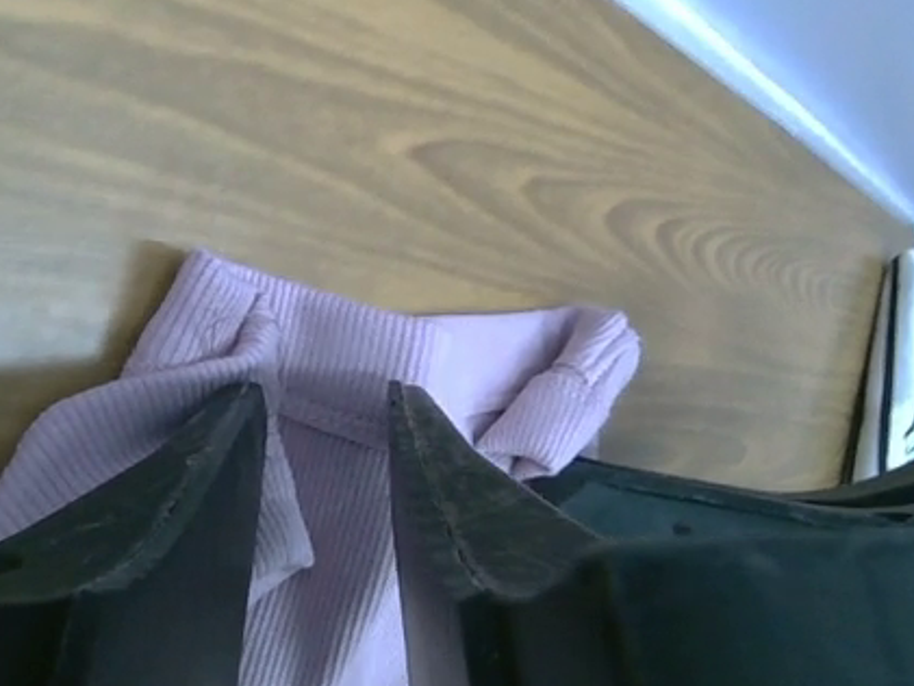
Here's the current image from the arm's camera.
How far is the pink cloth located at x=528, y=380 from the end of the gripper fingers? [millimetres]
78 millimetres
